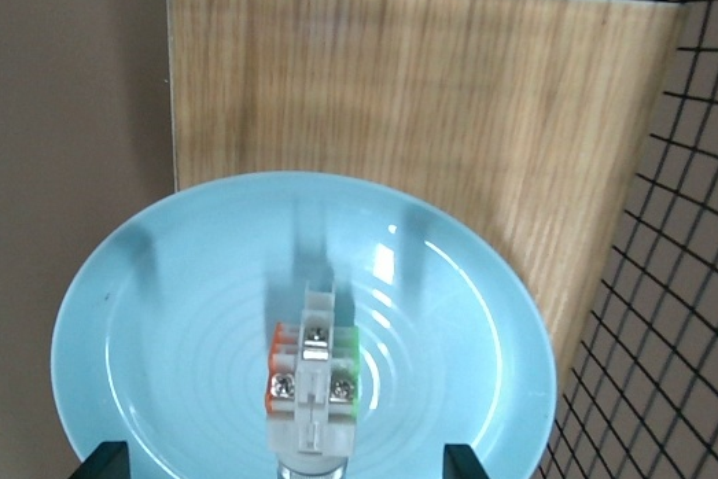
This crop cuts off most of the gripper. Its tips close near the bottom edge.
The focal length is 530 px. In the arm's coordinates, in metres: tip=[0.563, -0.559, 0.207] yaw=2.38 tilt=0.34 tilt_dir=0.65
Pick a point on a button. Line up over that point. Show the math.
Button: pixel (313, 397)
Where the gripper would land: (290, 443)
Error right in the picture ≈ 0.008 m
Error up in the picture ≈ 0.019 m
Picture right, in the arm's axes = (cos(yaw), sin(yaw)) = (cos(2.38), sin(2.38)) = (-0.724, 0.690)
Picture up, in the arm's axes = (-sin(yaw), cos(yaw)) = (-0.690, -0.724)
Move = error right × picture right + error up × picture up = 0.008 × (-0.724, 0.690) + 0.019 × (-0.690, -0.724) = (-0.019, -0.008) m
Target = tip + move = (0.563, -0.559) + (-0.019, -0.008) = (0.544, -0.567) m
Distance to move = √((-0.019)² + (-0.008)²) = 0.021 m
Lined up before moving (within 0.02 m)? 0.021 ≥ 0.02, so no
